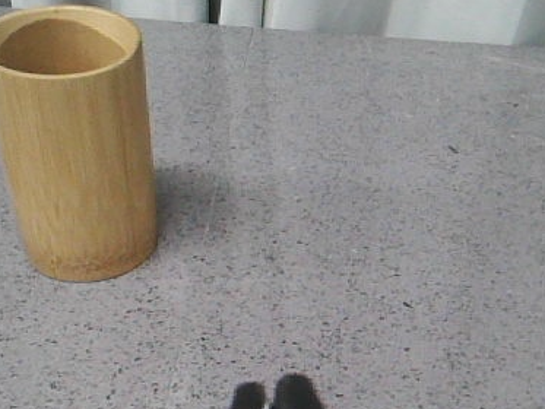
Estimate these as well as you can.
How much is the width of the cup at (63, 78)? 7.5 centimetres.
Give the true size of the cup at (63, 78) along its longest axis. 14.7 centimetres.
